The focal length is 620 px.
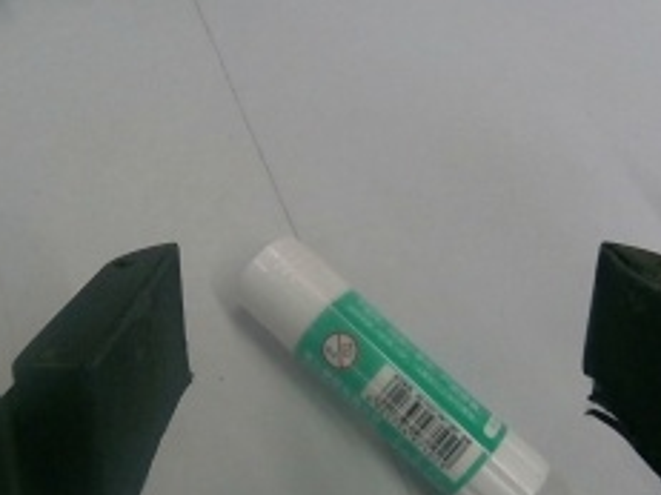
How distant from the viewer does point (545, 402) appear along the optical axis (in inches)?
7.53

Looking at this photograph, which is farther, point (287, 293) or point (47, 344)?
point (287, 293)

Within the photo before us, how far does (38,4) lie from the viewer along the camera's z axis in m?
0.244

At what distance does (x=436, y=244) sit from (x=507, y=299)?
30 millimetres

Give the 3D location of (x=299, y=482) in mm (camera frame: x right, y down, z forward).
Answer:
(-9, 64, 170)

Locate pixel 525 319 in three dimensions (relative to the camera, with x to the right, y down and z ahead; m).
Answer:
(0.064, 0.024, 0.204)

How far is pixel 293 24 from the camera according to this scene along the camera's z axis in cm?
25.8

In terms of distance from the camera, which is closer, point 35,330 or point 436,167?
point 35,330

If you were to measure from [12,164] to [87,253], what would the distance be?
44 millimetres

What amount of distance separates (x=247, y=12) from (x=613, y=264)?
20.9 centimetres

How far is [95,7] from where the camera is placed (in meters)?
0.248

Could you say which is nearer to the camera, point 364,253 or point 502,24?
point 364,253

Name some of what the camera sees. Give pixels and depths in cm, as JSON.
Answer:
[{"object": "glue stick", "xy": [390, 381], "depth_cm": 16.1}]

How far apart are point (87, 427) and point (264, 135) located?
0.171m

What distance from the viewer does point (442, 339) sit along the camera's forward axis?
7.75 inches

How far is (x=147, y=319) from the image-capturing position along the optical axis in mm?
82

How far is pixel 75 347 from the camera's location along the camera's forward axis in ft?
0.228

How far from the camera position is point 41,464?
68 mm
